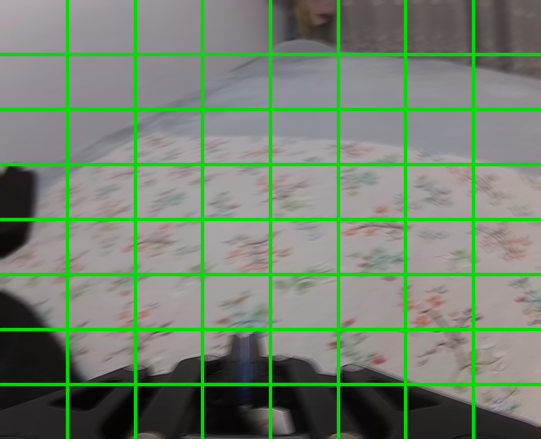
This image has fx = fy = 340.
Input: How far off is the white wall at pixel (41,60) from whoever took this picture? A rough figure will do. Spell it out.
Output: Ninety-six centimetres
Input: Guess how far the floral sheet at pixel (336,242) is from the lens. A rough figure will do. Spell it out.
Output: Twenty-seven centimetres
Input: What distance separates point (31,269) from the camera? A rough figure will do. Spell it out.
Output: Thirty-four centimetres
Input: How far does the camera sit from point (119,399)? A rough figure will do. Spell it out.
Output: Six centimetres
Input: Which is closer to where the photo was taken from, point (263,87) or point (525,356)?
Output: Point (525,356)
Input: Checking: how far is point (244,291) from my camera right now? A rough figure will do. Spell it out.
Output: Twenty-four centimetres
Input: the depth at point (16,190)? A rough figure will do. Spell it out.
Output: Fifty-one centimetres
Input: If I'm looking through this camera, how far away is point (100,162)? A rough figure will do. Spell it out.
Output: Fifty-nine centimetres
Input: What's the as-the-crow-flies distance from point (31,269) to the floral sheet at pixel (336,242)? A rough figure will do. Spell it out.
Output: Thirty-five centimetres
